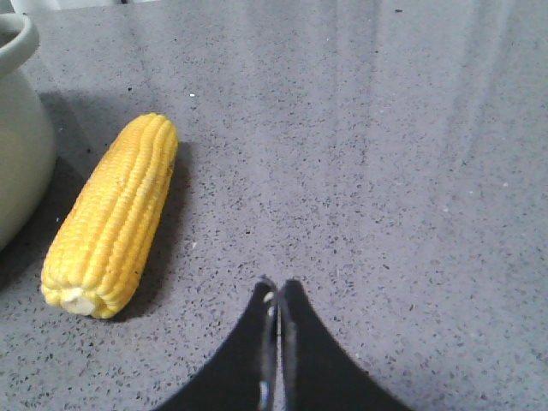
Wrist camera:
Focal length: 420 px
how far away is the corn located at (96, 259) from the camera in this shot
(Unit: m) Reply in plain English.
=> Roughly 0.215 metres from the viewpoint.
Which way, and how far, should the hand shift sideways to be centered on the corn? (Unit: m) Reply in plain English.
=> 0.092 metres left or so.
